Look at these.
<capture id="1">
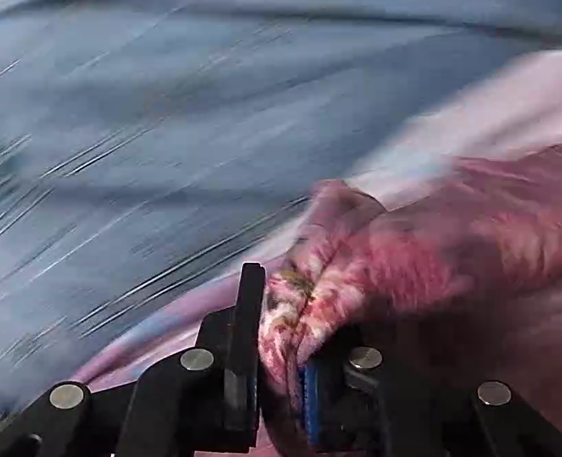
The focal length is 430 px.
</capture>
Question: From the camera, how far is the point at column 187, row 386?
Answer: 7.2 centimetres

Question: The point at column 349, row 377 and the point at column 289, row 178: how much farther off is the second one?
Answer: 27.8 centimetres

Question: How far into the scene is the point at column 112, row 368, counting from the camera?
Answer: 41.5 centimetres

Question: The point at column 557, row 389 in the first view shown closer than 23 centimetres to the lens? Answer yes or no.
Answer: Yes

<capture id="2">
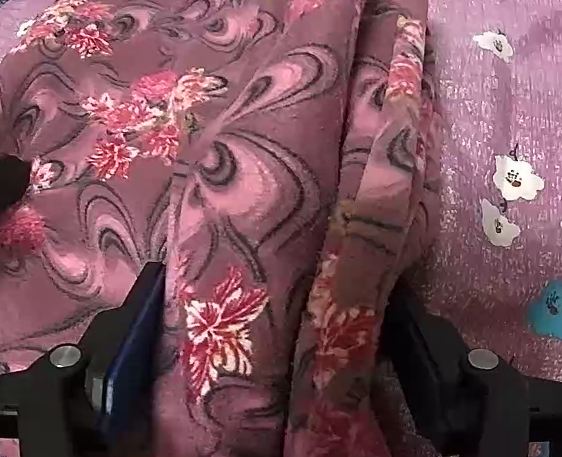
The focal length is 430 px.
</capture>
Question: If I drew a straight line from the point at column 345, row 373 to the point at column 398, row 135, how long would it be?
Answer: 6.4 centimetres

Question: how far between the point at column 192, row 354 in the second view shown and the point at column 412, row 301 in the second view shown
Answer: 5.3 centimetres

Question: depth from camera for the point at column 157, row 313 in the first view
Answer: 38.2 centimetres

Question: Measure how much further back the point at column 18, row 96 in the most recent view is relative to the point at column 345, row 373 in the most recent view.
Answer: 6.5 centimetres

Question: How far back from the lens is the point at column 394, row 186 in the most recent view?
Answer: 10.5 centimetres

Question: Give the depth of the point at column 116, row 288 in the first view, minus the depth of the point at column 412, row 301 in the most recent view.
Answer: 31.8 centimetres

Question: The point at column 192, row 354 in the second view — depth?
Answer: 9.0 centimetres

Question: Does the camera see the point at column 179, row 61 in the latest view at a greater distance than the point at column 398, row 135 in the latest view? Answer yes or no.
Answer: Yes

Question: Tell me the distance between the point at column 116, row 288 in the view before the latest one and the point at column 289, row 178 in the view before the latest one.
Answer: 21.7 centimetres

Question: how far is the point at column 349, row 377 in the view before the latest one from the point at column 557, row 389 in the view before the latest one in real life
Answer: 12.9 centimetres

